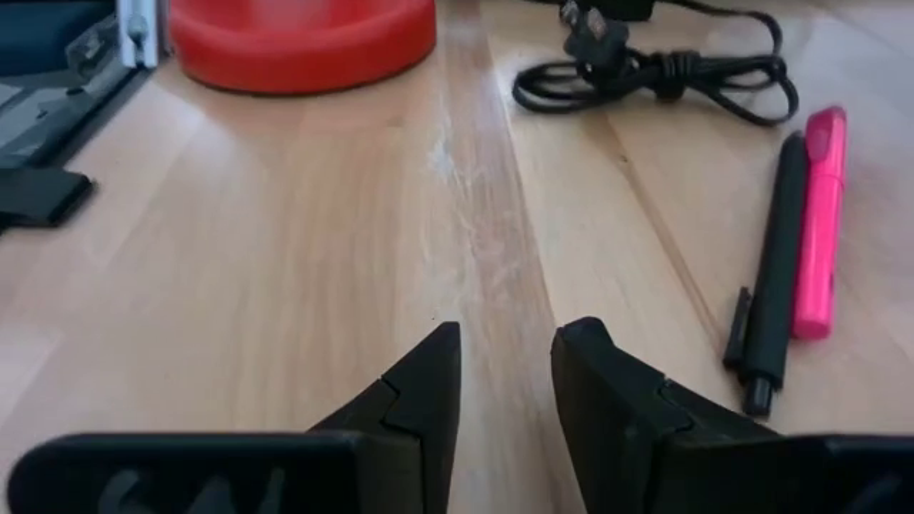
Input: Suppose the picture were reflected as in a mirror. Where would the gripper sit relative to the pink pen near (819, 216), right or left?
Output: right
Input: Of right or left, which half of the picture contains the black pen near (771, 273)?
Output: right
